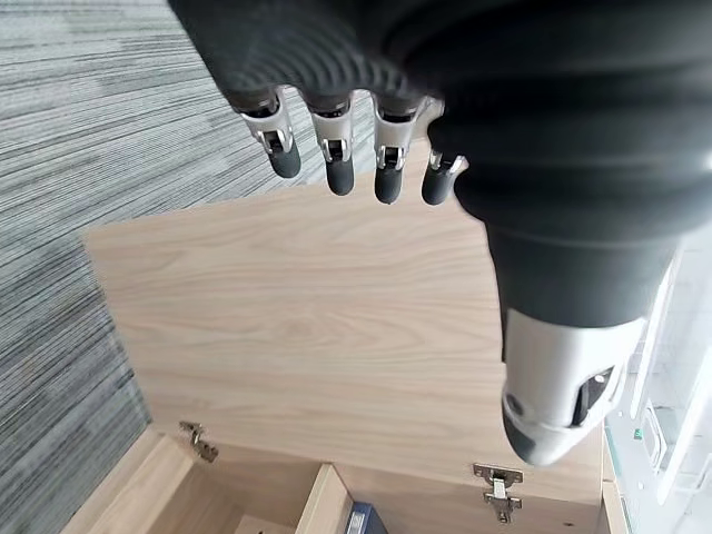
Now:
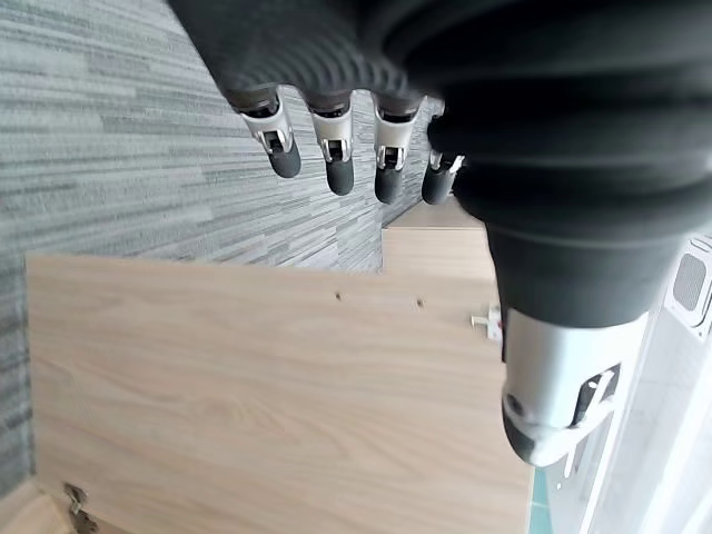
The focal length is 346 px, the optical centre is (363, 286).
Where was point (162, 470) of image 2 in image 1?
[261, 390]
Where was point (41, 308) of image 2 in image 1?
[111, 278]
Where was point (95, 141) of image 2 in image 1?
[100, 108]
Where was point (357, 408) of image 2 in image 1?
[427, 297]
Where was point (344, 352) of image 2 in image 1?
[404, 248]
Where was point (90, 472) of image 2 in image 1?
[199, 407]
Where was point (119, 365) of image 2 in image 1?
[197, 311]
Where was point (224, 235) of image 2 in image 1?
[244, 182]
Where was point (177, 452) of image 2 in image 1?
[270, 373]
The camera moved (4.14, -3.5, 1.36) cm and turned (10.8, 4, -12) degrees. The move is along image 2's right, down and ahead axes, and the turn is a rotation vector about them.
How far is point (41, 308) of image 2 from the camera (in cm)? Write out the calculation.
Same point in image 1: (111, 278)
Lens distortion: small
Corrected for the turn = (111, 278) rotated by (-10.8, -4, 12) degrees = (73, 286)
Shift in x = 73 - 41 = 32 px
Pixels from centre = 73 - 363 = -290 px
Depth = (focal length * move right - pixels from centre * move ahead) / shift = (346 * 4.14 - (-290) * 1.36) / 32 = (1432.44 - (-394.4)) / 32 = 1826.84 / 32 = 57.1 cm
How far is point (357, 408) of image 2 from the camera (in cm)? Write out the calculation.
Same point in image 1: (427, 297)
Lens distortion: small
Corrected for the turn = (427, 297) rotated by (-10.8, -4, 12) degrees = (393, 373)
Shift in x = 393 - 357 = 36 px
Pixels from centre = 393 - 363 = 30 px
Depth = (focal length * move right - pixels from centre * move ahead) / shift = (346 * 4.14 - 30 * 1.36) / 36 = (1432.44 - 40.8) / 36 = 1391.64 / 36 = 38.7 cm
